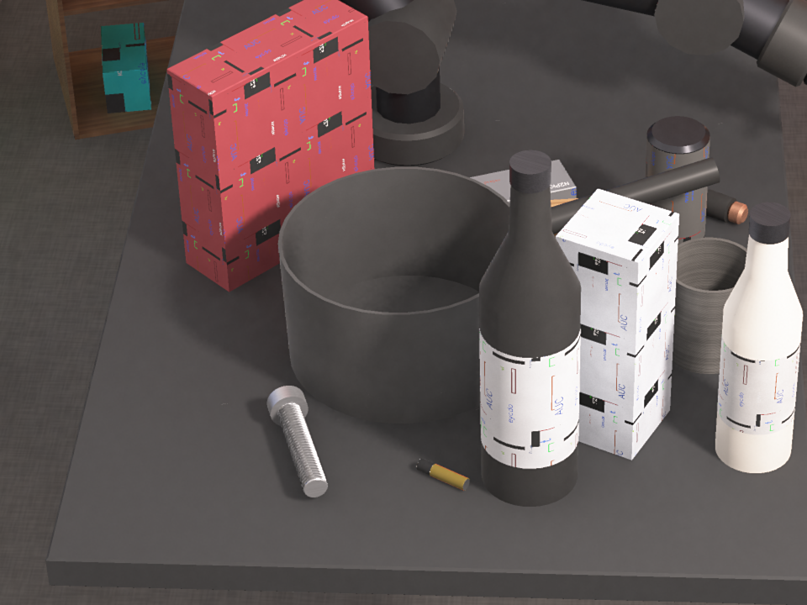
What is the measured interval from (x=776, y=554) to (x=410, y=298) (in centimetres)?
42.1

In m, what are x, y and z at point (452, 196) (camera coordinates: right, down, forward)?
(0.041, -0.089, 2.193)

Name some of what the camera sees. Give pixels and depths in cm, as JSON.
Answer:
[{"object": "plug", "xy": [725, 207], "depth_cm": 229.4}]

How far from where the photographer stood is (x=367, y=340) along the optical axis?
6.747 feet

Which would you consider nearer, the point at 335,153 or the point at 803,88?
the point at 335,153

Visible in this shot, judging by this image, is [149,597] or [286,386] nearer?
[286,386]

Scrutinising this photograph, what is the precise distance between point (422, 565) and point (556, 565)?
0.101 m

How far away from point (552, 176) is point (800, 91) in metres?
1.613

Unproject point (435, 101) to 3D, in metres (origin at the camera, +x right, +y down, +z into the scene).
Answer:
(0.030, -0.184, 2.384)

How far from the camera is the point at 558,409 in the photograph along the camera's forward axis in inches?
77.67

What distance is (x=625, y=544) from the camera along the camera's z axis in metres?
1.990

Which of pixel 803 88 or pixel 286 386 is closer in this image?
pixel 286 386

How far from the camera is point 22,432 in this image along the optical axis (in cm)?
328.6

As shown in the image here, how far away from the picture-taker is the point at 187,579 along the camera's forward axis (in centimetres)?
199.9

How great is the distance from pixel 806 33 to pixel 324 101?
1.394 ft

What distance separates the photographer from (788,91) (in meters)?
3.840

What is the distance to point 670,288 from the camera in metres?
2.023

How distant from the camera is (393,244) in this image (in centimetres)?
223.5
